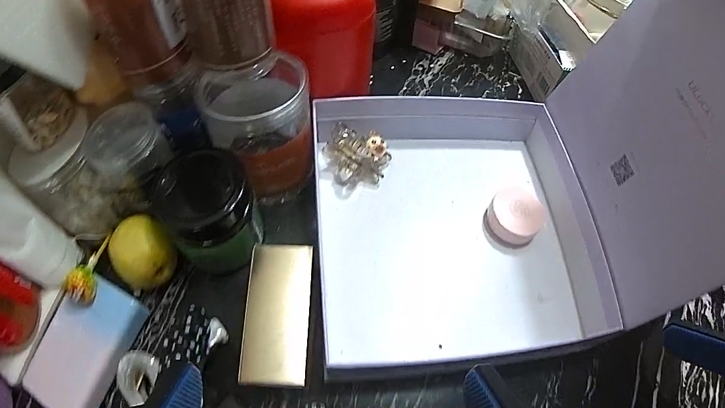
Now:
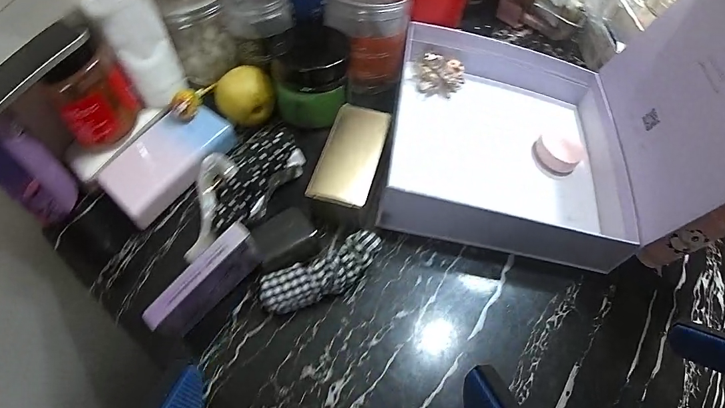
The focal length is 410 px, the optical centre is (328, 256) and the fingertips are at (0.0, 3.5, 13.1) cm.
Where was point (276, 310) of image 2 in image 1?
out of view
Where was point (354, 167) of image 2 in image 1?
[283, 335]
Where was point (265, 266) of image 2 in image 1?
out of view
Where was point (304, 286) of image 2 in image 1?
out of view
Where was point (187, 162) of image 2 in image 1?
[103, 357]
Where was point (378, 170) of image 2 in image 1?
[312, 318]
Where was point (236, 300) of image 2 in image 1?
out of view
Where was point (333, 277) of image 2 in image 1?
out of view
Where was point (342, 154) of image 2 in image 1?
[267, 320]
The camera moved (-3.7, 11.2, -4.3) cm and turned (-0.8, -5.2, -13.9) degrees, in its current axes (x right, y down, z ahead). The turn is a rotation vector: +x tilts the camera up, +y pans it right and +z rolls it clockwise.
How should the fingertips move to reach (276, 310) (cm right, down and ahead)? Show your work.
Same point in image 1: out of view, so can't triangulate
Depth ≈ 28.9 cm
Right of the camera = (x − centre x) × depth ÷ focal length = (276 − 328) × 28.9 ÷ 410 = -3.7 cm
Down from the camera = (y − centre y) × depth ÷ focal length = (310 − 256) × 28.9 ÷ 410 = 3.8 cm
From the fingertips = (right, down, depth) − fingertips = (-3.7, 3.8, 28.9) − (0.0, 3.5, 13.1) = (-3.7, 0.3, 15.8) cm
Between the fingers? no
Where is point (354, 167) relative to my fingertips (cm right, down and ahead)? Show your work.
Same point in image 1: (283, 335)
Lens distortion: small
Corrected for the turn = (283, 335) rotated by (0.8, 5.2, 13.9) degrees = (303, 320)
Shift in y = 320 − 167 = 153 px
Pixels from centre = 320 − 256 = 64 px
Depth = (focal length × move down − pixels from centre × move ahead) ÷ shift = (410 × 11.2 − 64 × (-4.3)) ÷ 153 = (4592 − (-275.2)) ÷ 153 = 4867.2 ÷ 153 = 31.8 cm
Right of the camera ≈ 2.1 cm
Down from the camera ≈ -7.1 cm
From the fingertips = (right, down, depth) − fingertips = (2.1, -7.1, 31.8) − (0.0, 3.5, 13.1) = (2.1, -10.6, 18.7) cm
Between the fingers? no
